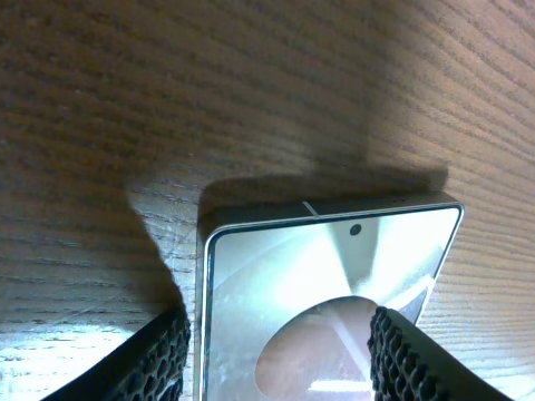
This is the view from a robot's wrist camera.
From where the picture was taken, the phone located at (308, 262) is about 9.0 centimetres away.
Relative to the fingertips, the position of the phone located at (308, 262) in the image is higher.
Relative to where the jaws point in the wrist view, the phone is 1.9 centimetres up.
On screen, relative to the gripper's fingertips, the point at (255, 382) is lower.
